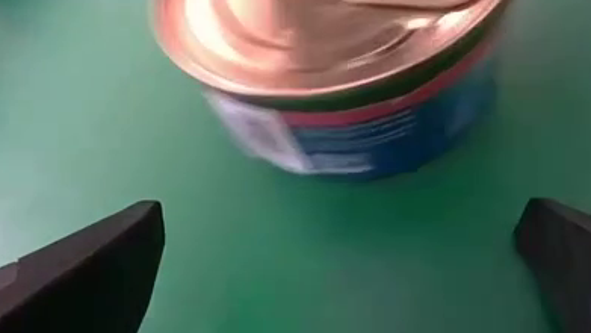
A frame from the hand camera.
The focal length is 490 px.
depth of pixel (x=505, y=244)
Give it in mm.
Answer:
It's roughly 106 mm from the lens.
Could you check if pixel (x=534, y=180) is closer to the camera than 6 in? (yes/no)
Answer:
Yes.
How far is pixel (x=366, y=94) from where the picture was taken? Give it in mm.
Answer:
It's 88 mm away.
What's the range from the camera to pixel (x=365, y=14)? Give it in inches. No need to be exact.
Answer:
I'd estimate 4 in.
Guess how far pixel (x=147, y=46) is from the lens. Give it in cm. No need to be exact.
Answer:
Approximately 16 cm.
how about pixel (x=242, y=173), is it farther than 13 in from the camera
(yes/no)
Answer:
No.
